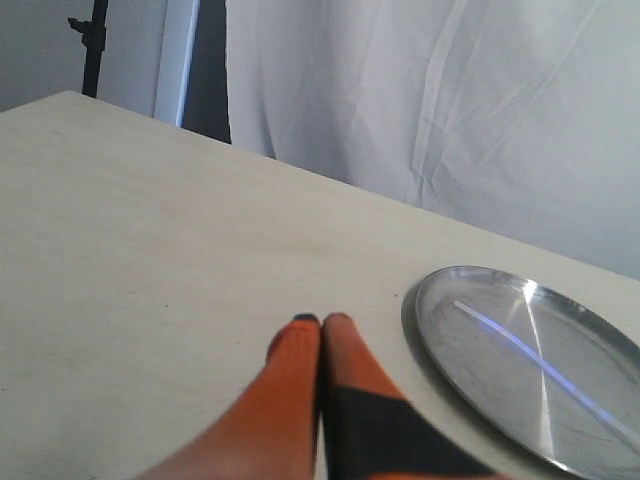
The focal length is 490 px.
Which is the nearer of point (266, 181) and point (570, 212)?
point (266, 181)

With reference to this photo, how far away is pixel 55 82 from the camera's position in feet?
2.80

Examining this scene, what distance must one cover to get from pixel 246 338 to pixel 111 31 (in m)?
0.71

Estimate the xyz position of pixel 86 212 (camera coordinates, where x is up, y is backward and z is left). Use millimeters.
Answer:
(4, -425, 199)

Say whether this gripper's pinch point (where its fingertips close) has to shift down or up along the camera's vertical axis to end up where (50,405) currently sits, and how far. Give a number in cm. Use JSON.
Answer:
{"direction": "down", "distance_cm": 6.9}

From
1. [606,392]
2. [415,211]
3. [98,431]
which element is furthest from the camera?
[415,211]

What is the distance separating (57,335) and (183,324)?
0.08 meters

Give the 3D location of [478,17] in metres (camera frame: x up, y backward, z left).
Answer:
(0.263, -0.653, -0.210)

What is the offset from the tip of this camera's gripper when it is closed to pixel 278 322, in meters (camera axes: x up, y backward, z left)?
(-0.048, -0.256, 0.032)

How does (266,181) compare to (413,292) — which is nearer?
(413,292)

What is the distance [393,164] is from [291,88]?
194 mm

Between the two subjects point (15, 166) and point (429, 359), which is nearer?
point (429, 359)

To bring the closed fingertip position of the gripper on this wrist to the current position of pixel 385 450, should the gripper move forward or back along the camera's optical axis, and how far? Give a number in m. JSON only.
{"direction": "back", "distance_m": 0.054}

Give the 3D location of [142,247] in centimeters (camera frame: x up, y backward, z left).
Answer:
(-2.5, -40.6, 14.5)

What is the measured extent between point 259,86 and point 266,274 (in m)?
0.43

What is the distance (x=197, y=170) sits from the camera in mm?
554

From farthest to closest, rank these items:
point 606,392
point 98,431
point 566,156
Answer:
1. point 566,156
2. point 606,392
3. point 98,431

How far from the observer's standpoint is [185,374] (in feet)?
1.02

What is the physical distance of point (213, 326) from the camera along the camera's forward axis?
35.3 cm

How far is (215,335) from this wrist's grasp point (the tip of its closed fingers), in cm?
24.3

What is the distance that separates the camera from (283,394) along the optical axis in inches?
3.15

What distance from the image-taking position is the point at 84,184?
46.1cm

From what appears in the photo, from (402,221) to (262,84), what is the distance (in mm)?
329

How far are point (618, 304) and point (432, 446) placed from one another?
0.62 meters

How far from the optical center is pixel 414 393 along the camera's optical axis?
354 mm

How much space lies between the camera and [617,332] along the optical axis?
49.2 cm

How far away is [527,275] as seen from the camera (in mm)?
573
